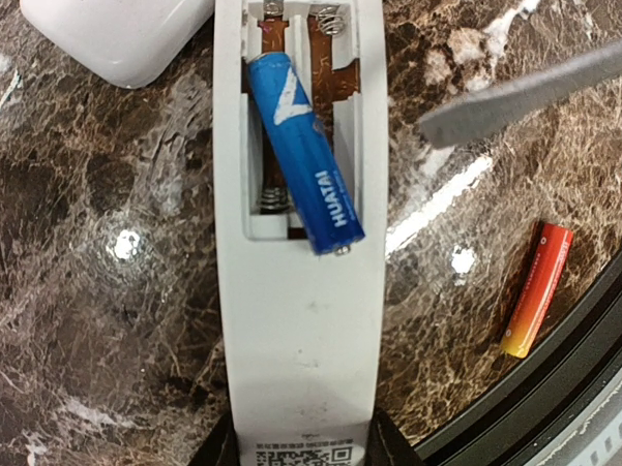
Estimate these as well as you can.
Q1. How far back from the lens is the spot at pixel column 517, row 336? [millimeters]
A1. 95

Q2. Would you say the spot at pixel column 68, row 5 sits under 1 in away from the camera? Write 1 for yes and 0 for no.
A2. 0

